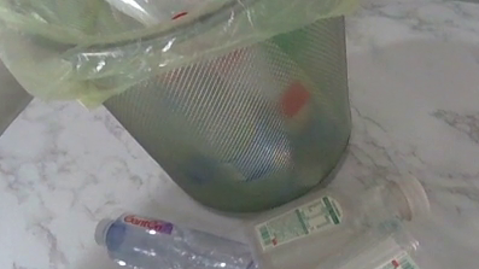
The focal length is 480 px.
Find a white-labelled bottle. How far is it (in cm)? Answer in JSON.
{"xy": [293, 237], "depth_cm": 41.7}
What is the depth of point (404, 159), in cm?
48.4
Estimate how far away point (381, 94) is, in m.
0.536
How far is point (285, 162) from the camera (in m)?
0.423
